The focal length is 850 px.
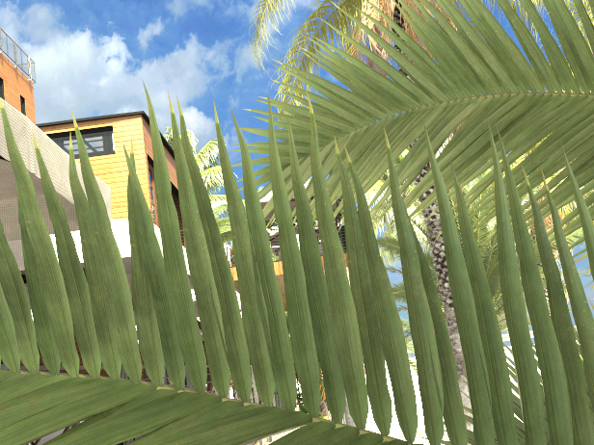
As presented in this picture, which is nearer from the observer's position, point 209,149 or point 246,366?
point 246,366

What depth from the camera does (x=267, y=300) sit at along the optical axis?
26.4 inches

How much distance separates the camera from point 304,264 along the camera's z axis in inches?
26.9

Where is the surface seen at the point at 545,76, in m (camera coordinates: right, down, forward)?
(0.43, -0.25, 1.48)

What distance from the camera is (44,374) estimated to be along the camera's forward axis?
676 millimetres

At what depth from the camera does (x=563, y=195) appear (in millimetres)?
1333

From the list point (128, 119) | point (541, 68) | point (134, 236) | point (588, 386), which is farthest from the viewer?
point (128, 119)

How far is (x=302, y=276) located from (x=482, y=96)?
104 cm

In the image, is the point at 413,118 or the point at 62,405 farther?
the point at 413,118

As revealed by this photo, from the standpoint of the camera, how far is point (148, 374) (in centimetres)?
65

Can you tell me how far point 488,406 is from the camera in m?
0.60

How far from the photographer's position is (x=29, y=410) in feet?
1.94

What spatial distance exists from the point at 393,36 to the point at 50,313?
1205 mm

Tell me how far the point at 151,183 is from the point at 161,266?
20.4 m

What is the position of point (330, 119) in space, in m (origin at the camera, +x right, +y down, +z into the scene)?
(0.07, -0.23, 1.93)

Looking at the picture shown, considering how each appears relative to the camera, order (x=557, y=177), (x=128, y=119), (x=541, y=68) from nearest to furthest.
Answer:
(x=557, y=177) < (x=541, y=68) < (x=128, y=119)

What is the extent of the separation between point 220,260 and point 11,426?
0.21m

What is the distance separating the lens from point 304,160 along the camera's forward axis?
2.03 m

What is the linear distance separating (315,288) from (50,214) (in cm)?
27

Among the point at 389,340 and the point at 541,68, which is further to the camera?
the point at 541,68

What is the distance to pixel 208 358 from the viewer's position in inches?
25.3

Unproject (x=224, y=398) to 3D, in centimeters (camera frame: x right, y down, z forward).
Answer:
(-5, 13, 63)

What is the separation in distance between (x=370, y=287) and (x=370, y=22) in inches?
611
